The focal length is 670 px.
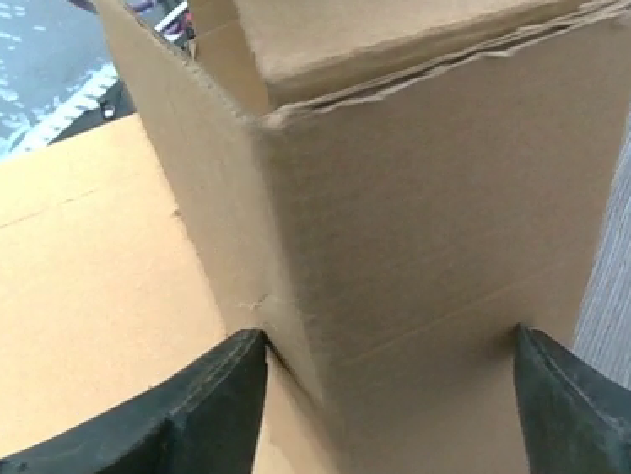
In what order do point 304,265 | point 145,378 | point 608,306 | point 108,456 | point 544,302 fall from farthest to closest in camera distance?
point 145,378 → point 608,306 → point 544,302 → point 304,265 → point 108,456

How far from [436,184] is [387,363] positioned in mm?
42

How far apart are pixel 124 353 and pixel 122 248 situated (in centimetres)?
6.7

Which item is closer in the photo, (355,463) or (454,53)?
(454,53)

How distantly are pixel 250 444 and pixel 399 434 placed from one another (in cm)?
3.4

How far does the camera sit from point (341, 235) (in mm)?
100

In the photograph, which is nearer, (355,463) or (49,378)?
(355,463)

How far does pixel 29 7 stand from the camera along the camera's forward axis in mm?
591

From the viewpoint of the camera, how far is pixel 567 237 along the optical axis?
0.406ft

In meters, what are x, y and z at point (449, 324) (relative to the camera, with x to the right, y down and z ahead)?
(0.026, 0.017, 0.127)

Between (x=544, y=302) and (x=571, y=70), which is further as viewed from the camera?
(x=544, y=302)

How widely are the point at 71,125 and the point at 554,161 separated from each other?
399mm

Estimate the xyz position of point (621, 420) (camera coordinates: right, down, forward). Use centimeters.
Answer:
(4.2, 2.5, 8.5)

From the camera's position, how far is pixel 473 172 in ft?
0.334

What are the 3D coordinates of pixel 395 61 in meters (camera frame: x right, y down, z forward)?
(0.011, -0.023, 0.088)

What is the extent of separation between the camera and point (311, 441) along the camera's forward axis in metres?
0.168

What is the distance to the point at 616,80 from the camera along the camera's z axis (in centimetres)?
10.0

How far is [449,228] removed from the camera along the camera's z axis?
0.355 feet

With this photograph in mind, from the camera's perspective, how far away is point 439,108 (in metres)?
0.091

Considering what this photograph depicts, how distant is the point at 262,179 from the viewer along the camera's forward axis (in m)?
0.091

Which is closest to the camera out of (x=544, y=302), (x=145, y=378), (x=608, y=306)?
(x=544, y=302)

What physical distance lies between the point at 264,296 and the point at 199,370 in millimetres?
20

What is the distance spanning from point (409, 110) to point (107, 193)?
1.084 ft
